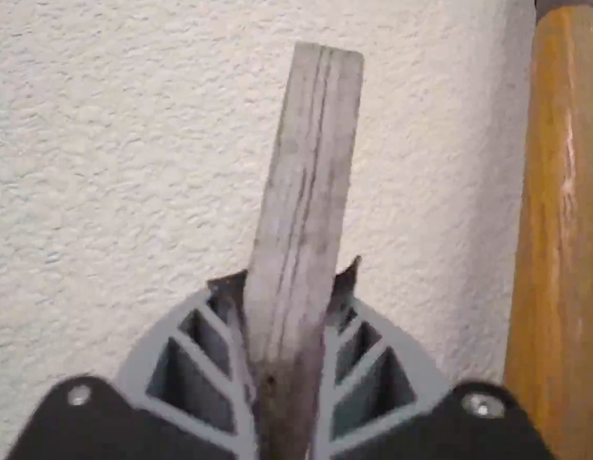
Q: How far from the camera would you say the grey slat located at (x=309, y=184) is? (Unit: m) Answer in JSON.
A: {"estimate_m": 0.118}
Q: How far from the camera would you say the spot at pixel (x=406, y=217) is? (Unit: m) Answer in JSON.
A: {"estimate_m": 0.213}
Q: How far from the camera would you say the spot at pixel (x=168, y=87) is? (Unit: m) Answer in JSON.
A: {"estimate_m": 0.200}
Q: How far from the camera would you say the spot at pixel (x=400, y=399) is? (Unit: m) Answer in JSON.
A: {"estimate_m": 0.091}
Q: How far from the camera would you say the spot at pixel (x=50, y=335) is? (Unit: m) Answer in JSON.
A: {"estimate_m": 0.174}
Q: How far from the camera would you say the spot at pixel (x=156, y=125) is? (Unit: m) Answer in JSON.
A: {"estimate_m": 0.196}
